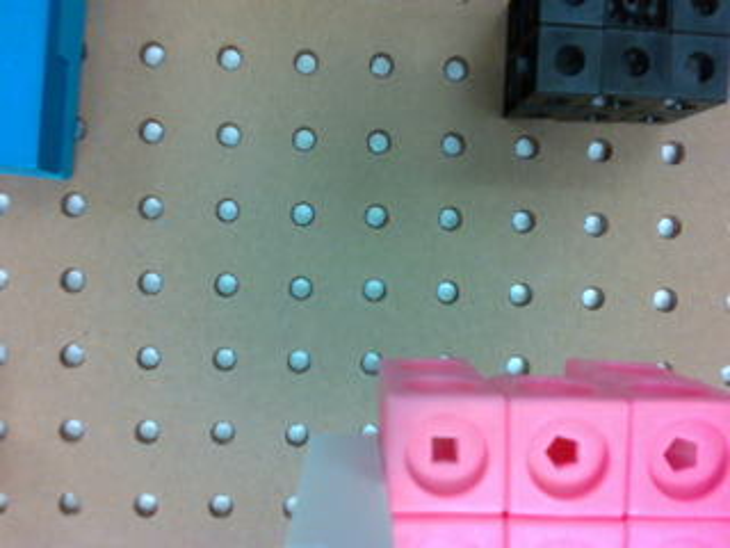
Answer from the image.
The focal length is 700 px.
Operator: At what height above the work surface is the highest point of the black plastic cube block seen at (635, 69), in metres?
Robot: Approx. 0.038 metres
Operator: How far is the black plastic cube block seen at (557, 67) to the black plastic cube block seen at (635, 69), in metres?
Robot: Approx. 0.024 metres
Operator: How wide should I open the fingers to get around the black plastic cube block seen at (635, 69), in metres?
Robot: Approx. 0.019 metres
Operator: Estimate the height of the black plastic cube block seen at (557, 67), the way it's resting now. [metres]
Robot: Approx. 0.039 metres
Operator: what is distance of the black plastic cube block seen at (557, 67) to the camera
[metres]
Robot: Approx. 0.204 metres
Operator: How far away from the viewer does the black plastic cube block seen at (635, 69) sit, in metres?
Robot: Approx. 0.207 metres
